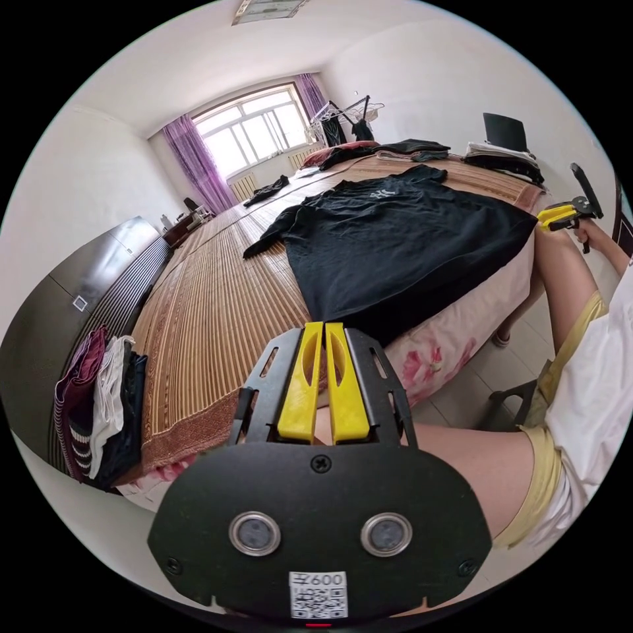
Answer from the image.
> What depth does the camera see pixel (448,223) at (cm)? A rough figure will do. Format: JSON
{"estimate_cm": 40}
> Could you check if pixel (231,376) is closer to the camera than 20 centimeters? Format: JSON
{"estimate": false}
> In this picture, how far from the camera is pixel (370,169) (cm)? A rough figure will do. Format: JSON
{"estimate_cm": 95}
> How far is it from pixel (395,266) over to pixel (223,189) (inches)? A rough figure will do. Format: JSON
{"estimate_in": 207}
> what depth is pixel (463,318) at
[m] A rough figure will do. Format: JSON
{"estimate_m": 0.28}
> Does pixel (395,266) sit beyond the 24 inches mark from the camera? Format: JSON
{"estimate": false}
